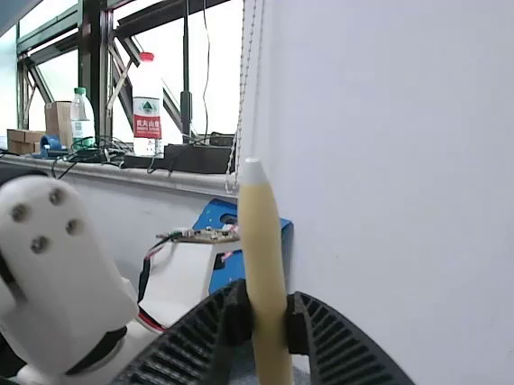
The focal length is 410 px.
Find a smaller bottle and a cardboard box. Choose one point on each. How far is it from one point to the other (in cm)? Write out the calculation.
Smaller bottle: at (82, 110), depth ≈ 105.0 cm
Cardboard box: at (57, 122), depth ≈ 111.0 cm
Gap across the image ≈ 10.2 cm
Depth gap = 111.0 - 105.0 = 6.0 cm
Distance = √(gap across the image² + depth gap²) = √(10.2² + 6.0²) = 11.8 cm
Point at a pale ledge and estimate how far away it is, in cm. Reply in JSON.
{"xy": [109, 172], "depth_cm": 92.6}
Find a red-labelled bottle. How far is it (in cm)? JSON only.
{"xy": [146, 100], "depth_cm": 91.3}
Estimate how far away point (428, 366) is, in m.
0.472
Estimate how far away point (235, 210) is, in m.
0.658
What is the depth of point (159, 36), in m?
1.228
